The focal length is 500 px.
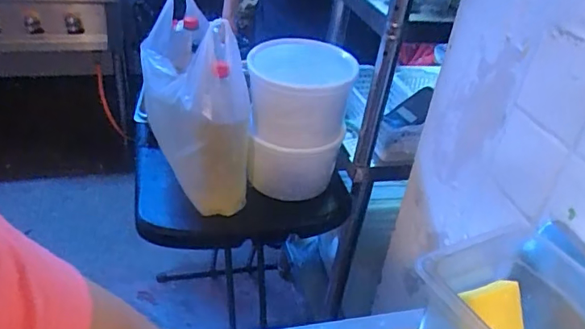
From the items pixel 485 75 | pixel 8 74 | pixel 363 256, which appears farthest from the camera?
pixel 8 74

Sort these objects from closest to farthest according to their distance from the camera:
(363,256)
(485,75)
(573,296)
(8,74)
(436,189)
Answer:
(573,296), (485,75), (436,189), (363,256), (8,74)

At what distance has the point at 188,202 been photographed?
1.006 meters

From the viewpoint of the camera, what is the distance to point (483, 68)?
2.221ft

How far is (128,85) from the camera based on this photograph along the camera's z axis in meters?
2.247

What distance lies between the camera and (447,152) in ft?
2.602

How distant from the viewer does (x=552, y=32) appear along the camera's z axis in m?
0.558

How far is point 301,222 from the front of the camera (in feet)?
3.176

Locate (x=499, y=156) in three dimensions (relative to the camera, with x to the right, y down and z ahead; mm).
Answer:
(282, -10, 687)

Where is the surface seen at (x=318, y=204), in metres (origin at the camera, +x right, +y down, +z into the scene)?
(0.052, 0.081, 1.006)

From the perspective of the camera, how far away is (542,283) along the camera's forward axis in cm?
54.5

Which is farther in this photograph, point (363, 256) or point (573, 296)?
point (363, 256)

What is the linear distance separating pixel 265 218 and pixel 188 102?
0.267 metres

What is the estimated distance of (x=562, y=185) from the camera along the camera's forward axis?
0.582 metres

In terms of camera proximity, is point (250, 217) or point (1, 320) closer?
point (1, 320)

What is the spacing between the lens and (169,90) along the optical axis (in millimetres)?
877

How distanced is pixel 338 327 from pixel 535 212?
0.284 m

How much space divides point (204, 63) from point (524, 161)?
527mm

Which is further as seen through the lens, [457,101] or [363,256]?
[363,256]

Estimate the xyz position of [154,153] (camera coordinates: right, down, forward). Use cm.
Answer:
(-29.8, -2.3, 108.2)

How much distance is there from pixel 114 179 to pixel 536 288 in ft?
5.531

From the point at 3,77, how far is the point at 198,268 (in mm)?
1274

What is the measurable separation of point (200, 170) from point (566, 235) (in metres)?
0.623
